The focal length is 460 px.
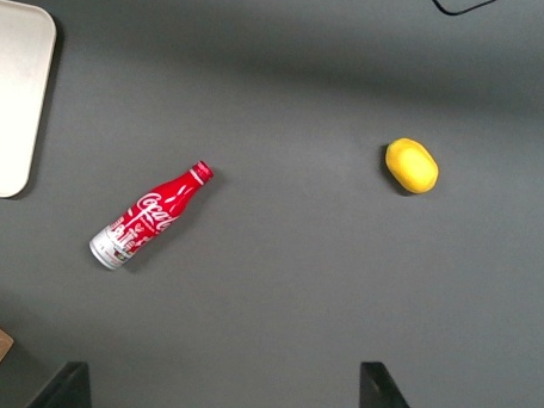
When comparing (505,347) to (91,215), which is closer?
(91,215)

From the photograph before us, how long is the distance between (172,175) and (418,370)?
461mm

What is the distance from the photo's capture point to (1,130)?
636mm

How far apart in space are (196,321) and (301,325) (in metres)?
0.153

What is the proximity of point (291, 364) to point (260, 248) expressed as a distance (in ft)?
0.580

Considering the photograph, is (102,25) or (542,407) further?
(542,407)

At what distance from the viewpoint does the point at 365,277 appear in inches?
26.68

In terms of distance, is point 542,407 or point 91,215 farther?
point 542,407

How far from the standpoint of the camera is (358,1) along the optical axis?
67.3 centimetres

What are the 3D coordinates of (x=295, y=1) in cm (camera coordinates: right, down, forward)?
(3.3, -29.1, 66.7)

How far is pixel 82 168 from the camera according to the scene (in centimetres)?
64.7

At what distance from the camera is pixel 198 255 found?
66.0 centimetres

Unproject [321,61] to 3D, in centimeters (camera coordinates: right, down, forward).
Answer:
(7.1, -20.5, 67.0)

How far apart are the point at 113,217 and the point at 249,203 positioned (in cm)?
19.7

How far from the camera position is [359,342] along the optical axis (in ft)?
2.224

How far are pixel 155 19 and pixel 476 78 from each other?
1.550 ft

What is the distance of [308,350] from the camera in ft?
2.207

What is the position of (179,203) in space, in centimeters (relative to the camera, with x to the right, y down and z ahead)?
(-12.7, -0.1, 62.4)

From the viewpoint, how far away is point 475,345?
691mm

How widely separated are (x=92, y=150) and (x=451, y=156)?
521 mm

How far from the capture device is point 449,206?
685 millimetres
